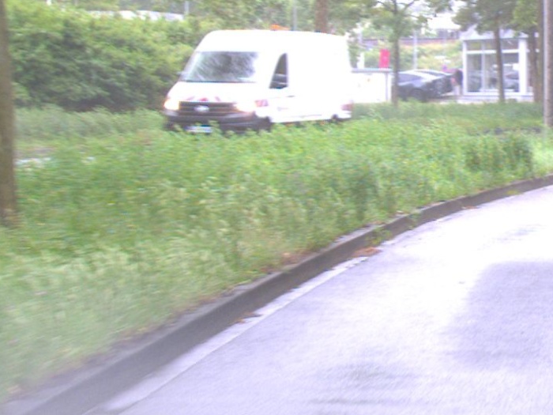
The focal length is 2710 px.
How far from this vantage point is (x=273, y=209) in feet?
71.9

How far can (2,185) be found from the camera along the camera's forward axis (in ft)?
79.3

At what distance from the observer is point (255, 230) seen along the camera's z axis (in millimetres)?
19210

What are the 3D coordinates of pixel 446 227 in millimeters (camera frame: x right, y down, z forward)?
(1686, 196, 26871)

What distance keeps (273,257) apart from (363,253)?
337 cm

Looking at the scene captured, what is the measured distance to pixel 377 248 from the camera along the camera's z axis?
23.5 metres

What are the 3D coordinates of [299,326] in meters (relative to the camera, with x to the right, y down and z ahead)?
(0.14, 0.72, 16.44)

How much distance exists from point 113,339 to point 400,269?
321 inches

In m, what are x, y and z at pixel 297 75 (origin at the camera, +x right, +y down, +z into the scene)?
(0.42, -2.66, 55.07)

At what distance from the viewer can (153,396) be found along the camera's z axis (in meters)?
13.0

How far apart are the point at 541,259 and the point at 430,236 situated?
3228 millimetres

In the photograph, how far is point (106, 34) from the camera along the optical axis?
75.2m

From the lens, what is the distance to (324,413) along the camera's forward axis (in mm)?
12381

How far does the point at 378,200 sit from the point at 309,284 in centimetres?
654

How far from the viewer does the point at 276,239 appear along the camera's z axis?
20.5 meters

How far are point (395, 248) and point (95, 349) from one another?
36.3ft

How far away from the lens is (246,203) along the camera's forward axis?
22.2 metres

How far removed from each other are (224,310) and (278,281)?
7.55 ft
